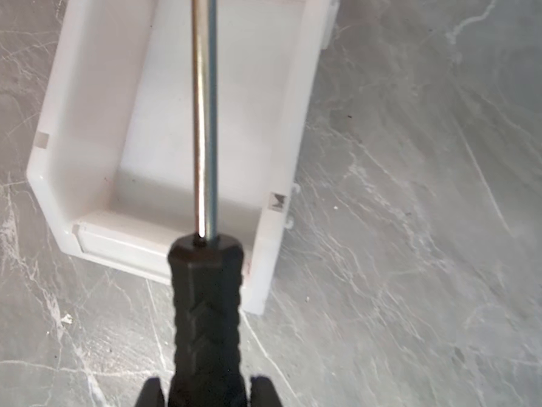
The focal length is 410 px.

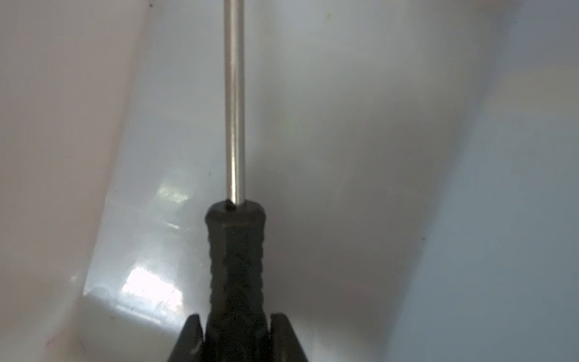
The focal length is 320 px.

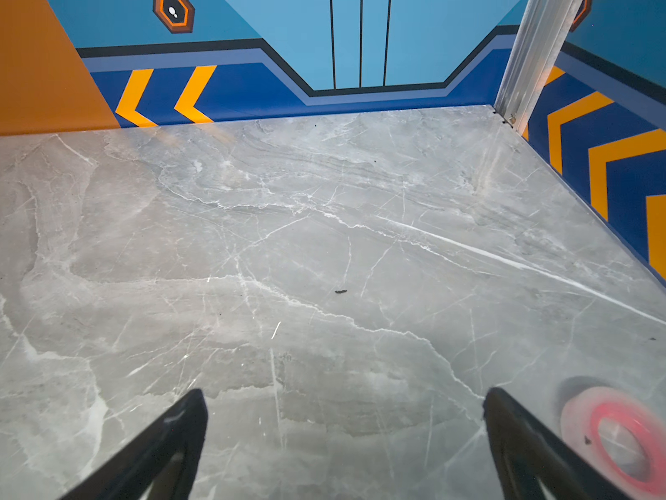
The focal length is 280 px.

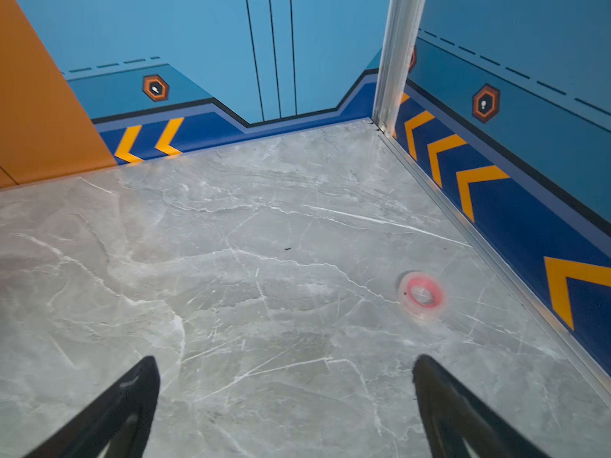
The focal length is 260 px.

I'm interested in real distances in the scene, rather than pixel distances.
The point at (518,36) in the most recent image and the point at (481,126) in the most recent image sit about 4 inches from each other.
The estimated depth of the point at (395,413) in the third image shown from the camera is 6 inches.
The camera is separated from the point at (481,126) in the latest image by 15 inches.
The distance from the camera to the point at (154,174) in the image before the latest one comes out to 12 inches.
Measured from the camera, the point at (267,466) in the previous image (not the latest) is 6 inches away.
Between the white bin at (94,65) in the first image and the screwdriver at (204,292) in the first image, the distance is 7 inches.
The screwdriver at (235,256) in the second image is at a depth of 3 inches.
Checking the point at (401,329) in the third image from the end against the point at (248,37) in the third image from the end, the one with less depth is the point at (248,37) in the third image from the end.
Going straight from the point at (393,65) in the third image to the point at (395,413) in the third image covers 16 inches.
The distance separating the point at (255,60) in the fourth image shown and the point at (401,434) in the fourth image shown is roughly 21 inches.
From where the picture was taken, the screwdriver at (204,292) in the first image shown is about 3 inches away.
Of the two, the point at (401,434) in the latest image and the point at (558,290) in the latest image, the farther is the point at (558,290) in the latest image.
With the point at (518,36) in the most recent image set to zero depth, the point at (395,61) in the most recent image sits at 7 inches.
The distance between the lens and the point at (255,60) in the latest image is 18 inches.
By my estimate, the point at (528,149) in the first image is 10 inches from the camera.
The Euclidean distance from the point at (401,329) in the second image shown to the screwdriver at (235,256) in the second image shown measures 3 inches.
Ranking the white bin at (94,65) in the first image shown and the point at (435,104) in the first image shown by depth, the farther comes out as the point at (435,104) in the first image shown.
